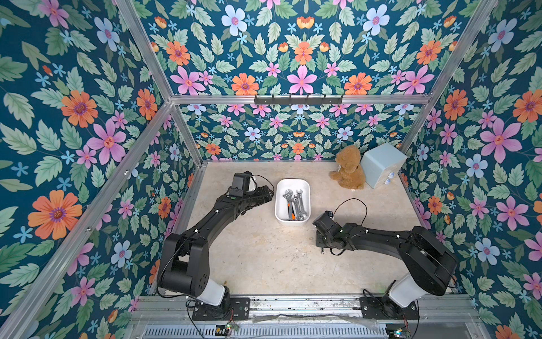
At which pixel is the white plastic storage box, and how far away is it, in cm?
(281, 202), 104.3 cm
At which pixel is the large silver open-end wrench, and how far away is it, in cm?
(302, 214), 98.6 cm
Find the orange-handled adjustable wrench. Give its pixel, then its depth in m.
(288, 194), 1.061 m
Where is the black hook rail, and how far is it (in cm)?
(289, 100), 94.0 cm
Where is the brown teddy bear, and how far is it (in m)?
(350, 174), 1.037 m
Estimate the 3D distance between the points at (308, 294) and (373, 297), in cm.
23.6
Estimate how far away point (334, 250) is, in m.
0.893
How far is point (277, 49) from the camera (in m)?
0.804
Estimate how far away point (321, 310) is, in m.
0.761
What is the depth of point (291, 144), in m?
1.182
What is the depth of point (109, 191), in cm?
61.5
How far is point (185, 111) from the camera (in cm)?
101.1
